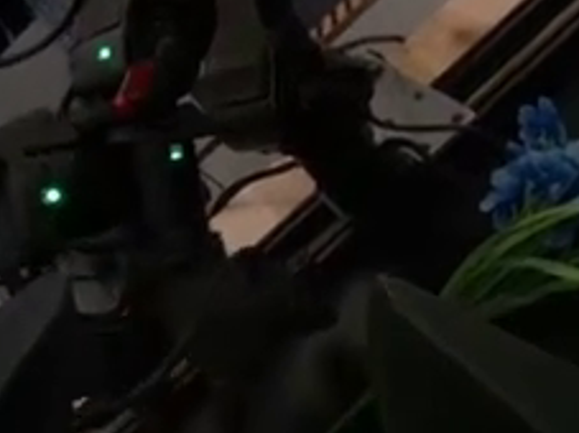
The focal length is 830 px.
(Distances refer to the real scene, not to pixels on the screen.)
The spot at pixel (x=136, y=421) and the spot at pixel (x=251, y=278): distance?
The distance separating the spot at pixel (x=136, y=421) and the spot at pixel (x=251, y=278) is roughly 229 mm.

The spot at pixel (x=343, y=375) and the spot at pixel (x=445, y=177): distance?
The distance separating the spot at pixel (x=343, y=375) and the spot at pixel (x=445, y=177) is roughly 157 mm.

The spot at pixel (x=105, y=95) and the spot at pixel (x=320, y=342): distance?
The distance separating the spot at pixel (x=105, y=95) and the spot at pixel (x=320, y=342) is roughly 223 mm.

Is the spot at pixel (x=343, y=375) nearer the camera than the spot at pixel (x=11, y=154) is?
No.

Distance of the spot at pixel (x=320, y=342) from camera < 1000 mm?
Yes.

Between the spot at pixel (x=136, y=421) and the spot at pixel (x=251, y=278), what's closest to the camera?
Of the spot at pixel (x=136, y=421) and the spot at pixel (x=251, y=278), the camera is closer to the spot at pixel (x=251, y=278).

